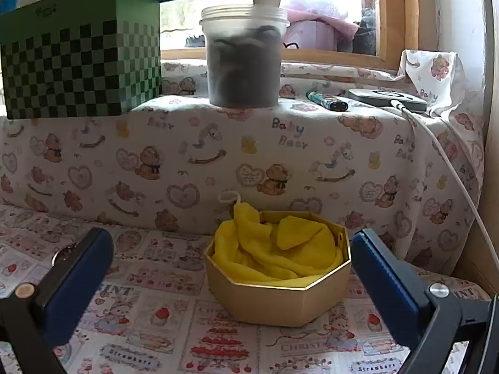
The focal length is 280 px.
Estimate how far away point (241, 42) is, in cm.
26.0
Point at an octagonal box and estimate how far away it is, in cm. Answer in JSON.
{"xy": [253, 304], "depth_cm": 17.7}
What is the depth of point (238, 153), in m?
0.28
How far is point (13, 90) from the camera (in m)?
0.25
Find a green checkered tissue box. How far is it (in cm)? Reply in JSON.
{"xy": [83, 51], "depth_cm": 23.1}
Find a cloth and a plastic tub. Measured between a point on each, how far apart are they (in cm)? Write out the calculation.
Cloth: at (292, 252), depth ≈ 24.2 cm
Plastic tub: at (243, 37), depth ≈ 25.8 cm
Gap across the image ≈ 20.8 cm
Depth gap = 25.8 - 24.2 = 1.6 cm
Distance = √(gap across the image² + depth gap²) = √(20.8² + 1.6²) = 20.9 cm
